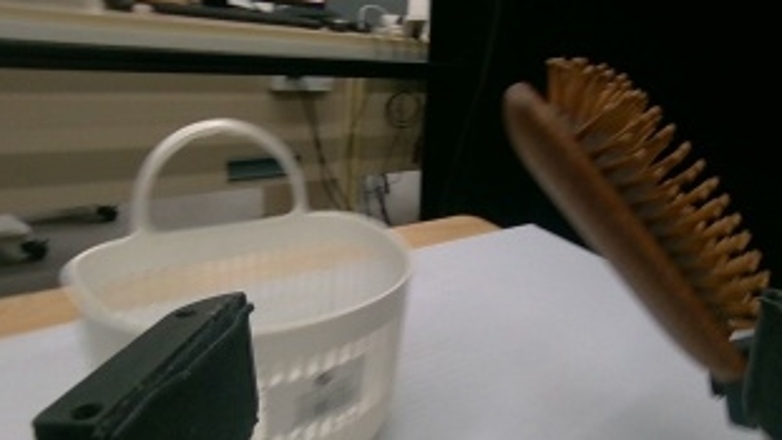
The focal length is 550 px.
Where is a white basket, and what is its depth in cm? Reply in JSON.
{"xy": [287, 345], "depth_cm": 22.5}
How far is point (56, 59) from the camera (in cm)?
86.9
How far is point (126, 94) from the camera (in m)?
1.22
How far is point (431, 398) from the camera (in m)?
0.35
